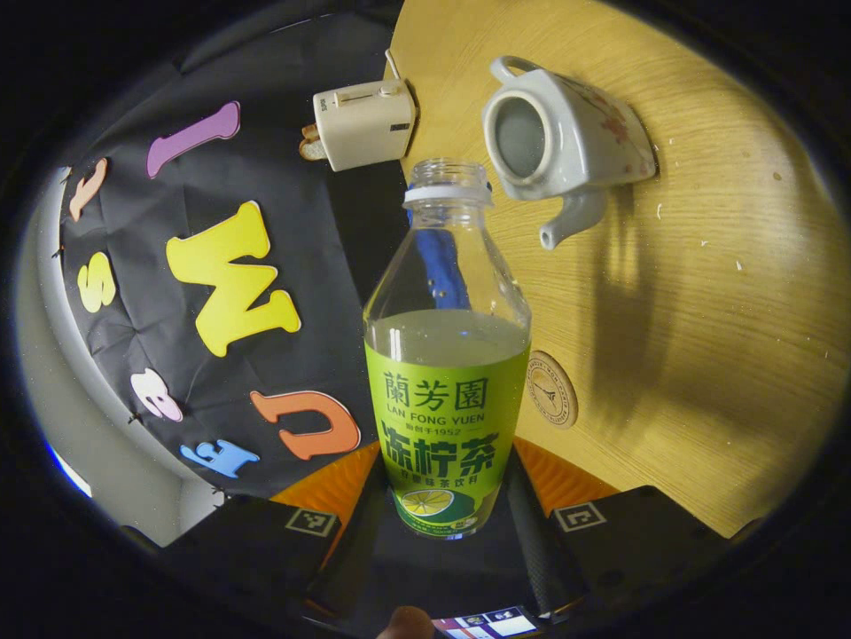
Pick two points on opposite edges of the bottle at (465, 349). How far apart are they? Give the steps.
Physical size ≈ 5.3 cm
Endpoints: (365, 346), (529, 352)
Size in pixels = √((529 - 365)² + (352 - 346)²) = 164 px
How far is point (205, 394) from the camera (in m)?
0.630
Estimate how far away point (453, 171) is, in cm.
8.3
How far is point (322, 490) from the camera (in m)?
0.084
